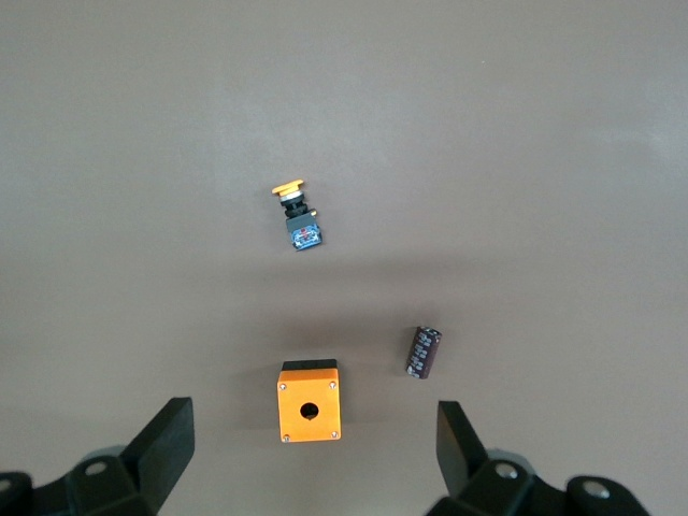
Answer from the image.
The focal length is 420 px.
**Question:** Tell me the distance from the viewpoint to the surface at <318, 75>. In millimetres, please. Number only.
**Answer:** 488

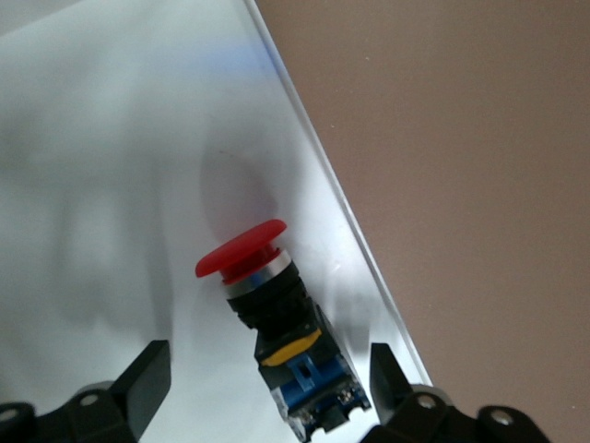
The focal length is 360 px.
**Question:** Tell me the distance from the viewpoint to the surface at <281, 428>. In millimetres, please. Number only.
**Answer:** 175

